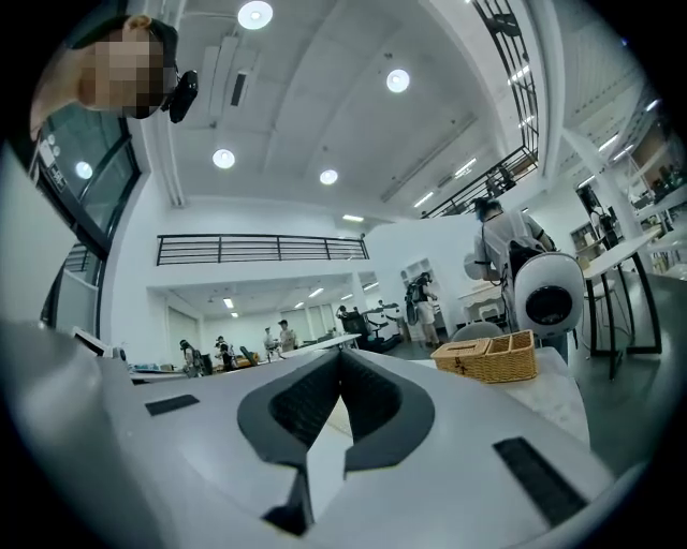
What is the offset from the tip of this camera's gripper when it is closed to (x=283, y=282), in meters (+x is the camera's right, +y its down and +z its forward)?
(-1.628, 0.268, 4.194)

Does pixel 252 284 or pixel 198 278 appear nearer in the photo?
pixel 198 278

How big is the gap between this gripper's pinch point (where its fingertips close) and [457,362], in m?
0.52

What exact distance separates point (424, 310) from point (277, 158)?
5870 millimetres

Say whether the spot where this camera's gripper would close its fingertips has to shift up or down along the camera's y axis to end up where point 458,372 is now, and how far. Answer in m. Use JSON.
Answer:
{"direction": "down", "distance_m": 0.263}

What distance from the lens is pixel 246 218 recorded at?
422.0 cm

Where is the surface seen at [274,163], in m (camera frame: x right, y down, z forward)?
(-2.249, -3.502, 4.480)

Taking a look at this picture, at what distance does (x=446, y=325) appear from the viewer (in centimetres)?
310.6

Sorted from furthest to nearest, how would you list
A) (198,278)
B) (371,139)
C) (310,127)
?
(371,139)
(310,127)
(198,278)

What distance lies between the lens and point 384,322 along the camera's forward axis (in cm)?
410.3

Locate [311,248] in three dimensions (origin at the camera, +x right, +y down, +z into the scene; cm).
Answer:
(-97.6, -70.2, 492.6)

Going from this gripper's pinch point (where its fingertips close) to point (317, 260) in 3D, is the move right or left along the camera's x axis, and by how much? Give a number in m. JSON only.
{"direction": "left", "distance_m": 0.757}

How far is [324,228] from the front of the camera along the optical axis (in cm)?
560.3

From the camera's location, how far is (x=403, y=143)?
4712 mm

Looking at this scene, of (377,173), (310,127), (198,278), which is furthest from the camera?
(377,173)

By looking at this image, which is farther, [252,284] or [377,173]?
[377,173]

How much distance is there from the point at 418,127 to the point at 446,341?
6.42m

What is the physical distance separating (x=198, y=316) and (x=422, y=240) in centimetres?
892.8

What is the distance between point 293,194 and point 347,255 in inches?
111.71

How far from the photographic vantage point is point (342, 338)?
8.161 feet

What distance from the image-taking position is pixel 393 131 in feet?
13.84

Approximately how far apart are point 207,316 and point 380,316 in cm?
721.7

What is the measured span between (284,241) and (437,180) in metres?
7.51

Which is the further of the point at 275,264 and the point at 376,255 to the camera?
the point at 376,255

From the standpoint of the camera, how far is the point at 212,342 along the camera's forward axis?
5.57 metres

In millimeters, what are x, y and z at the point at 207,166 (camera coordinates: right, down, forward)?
(-4149, -3193, 3569)

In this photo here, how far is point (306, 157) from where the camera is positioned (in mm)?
4605
